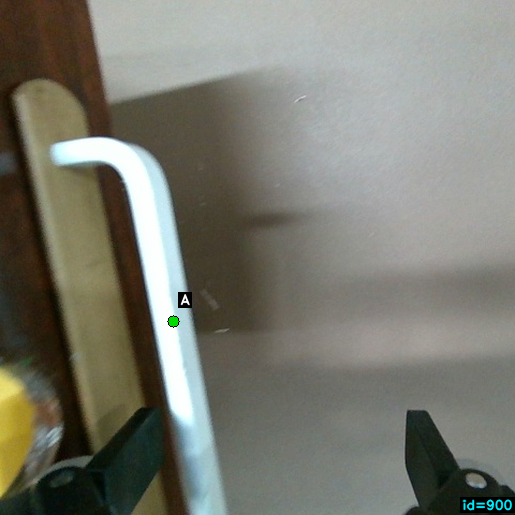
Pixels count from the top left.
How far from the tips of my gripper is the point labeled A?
0.063m.

